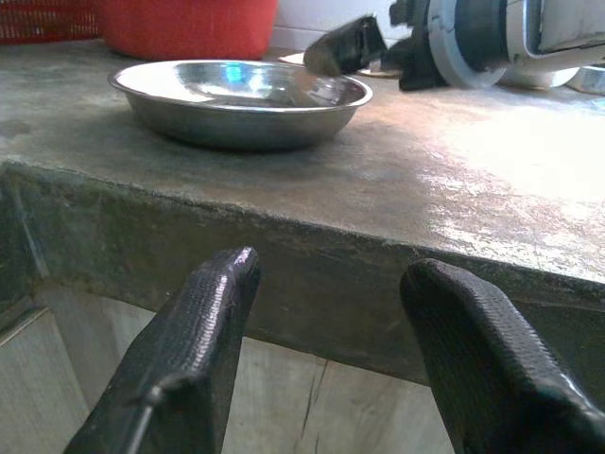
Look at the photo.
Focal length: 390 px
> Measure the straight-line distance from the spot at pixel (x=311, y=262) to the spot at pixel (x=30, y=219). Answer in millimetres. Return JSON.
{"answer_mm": 150}
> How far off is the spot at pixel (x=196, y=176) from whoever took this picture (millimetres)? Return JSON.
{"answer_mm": 187}
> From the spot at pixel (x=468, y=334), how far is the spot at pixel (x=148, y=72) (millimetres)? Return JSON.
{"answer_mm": 270}
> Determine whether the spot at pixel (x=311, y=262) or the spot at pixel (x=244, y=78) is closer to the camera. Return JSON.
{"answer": "spot at pixel (x=311, y=262)"}
